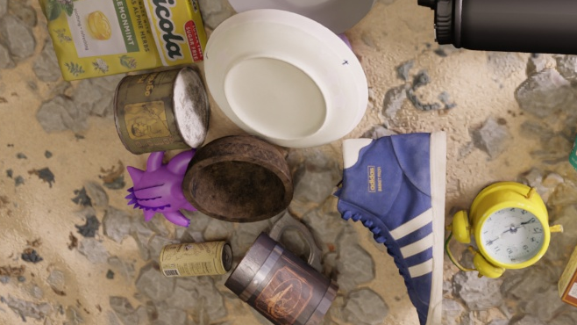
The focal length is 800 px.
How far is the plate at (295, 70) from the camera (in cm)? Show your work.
Edge pixels: (205, 79), (367, 79)
Physical span ≈ 16.9 cm
Apparent span = 367 - 205 = 162 px
Depth = focal length · physical span / apparent span = 800 · 16.9 / 162 = 83.5 cm
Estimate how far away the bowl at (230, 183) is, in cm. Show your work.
Edge pixels: (182, 180), (292, 180)
Physical span ≈ 12.2 cm
Apparent span = 292 - 182 = 110 px
Depth = focal length · physical span / apparent span = 800 · 12.2 / 110 = 88.7 cm
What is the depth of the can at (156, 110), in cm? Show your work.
Edge pixels: (113, 110), (210, 110)
Physical span ≈ 10.6 cm
Apparent span = 210 - 113 = 97 px
Depth = focal length · physical span / apparent span = 800 · 10.6 / 97 = 87.4 cm
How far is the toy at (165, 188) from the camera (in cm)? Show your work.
Edge pixels: (184, 150), (184, 226)
Physical span ≈ 8.8 cm
Apparent span = 226 - 150 = 76 px
Depth = focal length · physical span / apparent span = 800 · 8.8 / 76 = 92.6 cm
